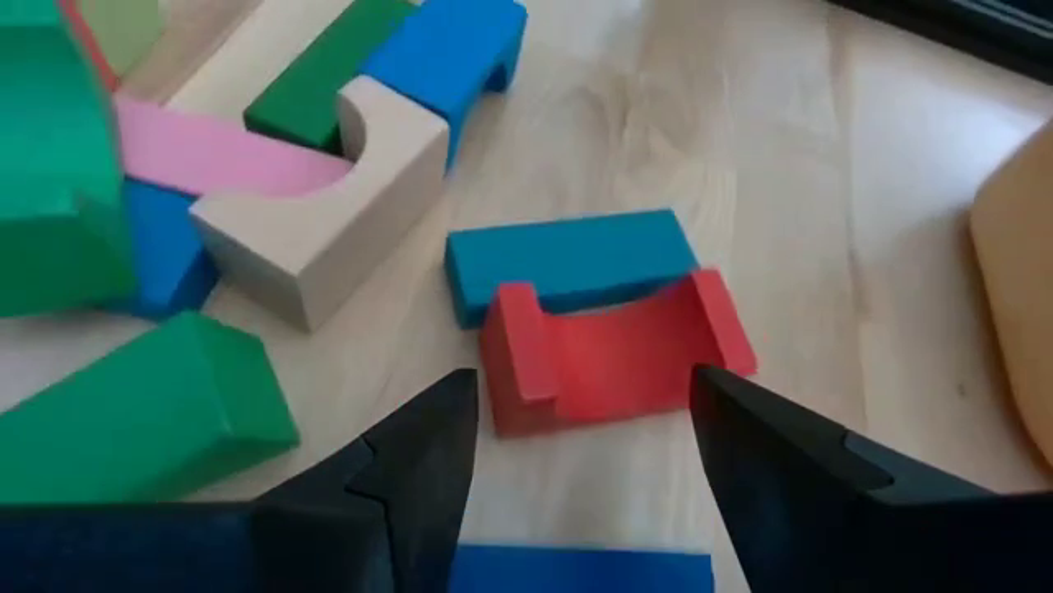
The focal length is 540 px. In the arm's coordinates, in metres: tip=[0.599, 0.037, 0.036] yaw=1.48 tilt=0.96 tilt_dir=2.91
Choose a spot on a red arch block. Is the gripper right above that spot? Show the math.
Red arch block: pixel (583, 369)
Going straight down, the gripper lands at: (555, 425)
Offset right in the picture ≈ 0.008 m
Offset up in the picture ≈ 0.016 m
Picture right, in the arm's axes = (cos(yaw), sin(yaw)) = (cos(1.48), sin(1.48)) = (0.091, 0.996)
Picture up, in the arm's axes = (-sin(yaw), cos(yaw)) = (-0.996, 0.091)
Move = offset right × picture right + offset up × picture up = 0.008 × (0.091, 0.996) + 0.016 × (-0.996, 0.091) = (-0.015, 0.009) m
Target = tip + move = (0.599, 0.037) + (-0.015, 0.009) = (0.584, 0.046) m
Distance to move = √((-0.015)² + 0.009²) = 0.017 m
Lined up (within 0.02 m)? 0.017 < 0.02, so yes
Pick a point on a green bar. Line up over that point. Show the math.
Green bar: pixel (162, 419)
Going straight down, the gripper lands at: (555, 425)
Offset right in the picture ≈ -0.082 m
Offset up in the picture ≈ -0.008 m
Picture right, in the arm's axes = (cos(yaw), sin(yaw)) = (cos(1.48), sin(1.48)) = (0.091, 0.996)
Picture up, in the arm's axes = (-sin(yaw), cos(yaw)) = (-0.996, 0.091)
Move = offset right × picture right + offset up × picture up = -0.082 × (0.091, 0.996) + (-0.008) × (-0.996, 0.091) = (0.001, -0.082) m
Target = tip + move = (0.599, 0.037) + (0.001, -0.082) = (0.600, -0.045) m
Distance to move = √(0.001² + (-0.082)²) = 0.082 m
Lined up to begin with (within 0.02 m)? 0.082 ≥ 0.02, so no
